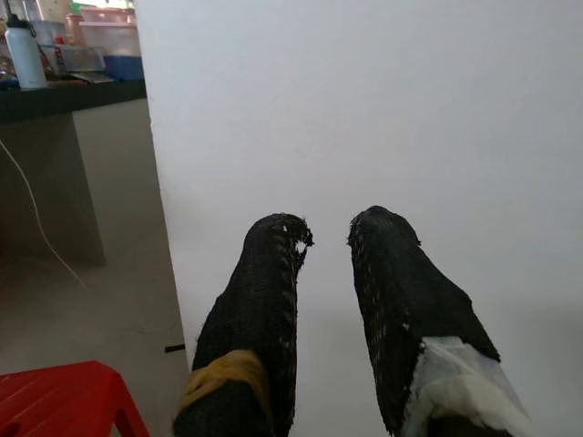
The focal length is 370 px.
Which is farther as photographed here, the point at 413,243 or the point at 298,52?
the point at 298,52

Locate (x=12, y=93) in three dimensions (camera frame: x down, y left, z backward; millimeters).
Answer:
(-357, 834, -1096)

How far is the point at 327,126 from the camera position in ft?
1.493

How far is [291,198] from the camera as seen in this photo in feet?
1.662

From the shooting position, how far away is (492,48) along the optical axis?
0.384 metres

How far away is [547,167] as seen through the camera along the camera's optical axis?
1.379 ft

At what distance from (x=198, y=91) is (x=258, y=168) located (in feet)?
0.409

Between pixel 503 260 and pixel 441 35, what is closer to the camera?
pixel 441 35

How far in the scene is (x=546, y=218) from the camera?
0.445 meters

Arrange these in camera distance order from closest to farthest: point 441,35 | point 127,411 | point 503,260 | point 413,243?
point 413,243 → point 441,35 → point 503,260 → point 127,411

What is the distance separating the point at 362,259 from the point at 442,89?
1.265 ft

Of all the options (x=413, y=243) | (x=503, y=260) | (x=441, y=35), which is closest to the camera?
(x=413, y=243)

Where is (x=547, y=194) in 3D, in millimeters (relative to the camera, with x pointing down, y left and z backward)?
(-23, -298, -432)

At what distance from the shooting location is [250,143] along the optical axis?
0.488 m

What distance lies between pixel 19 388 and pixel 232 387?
29.50 inches

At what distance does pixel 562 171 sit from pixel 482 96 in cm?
12.7

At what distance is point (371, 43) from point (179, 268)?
43.8 cm

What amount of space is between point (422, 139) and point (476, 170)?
75 millimetres

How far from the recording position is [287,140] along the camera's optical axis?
0.475 m

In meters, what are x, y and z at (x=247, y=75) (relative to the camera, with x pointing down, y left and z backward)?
(-0.169, 0.056, -0.451)

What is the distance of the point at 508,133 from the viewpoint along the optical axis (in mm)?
414

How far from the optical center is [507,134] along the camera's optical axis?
0.414 meters
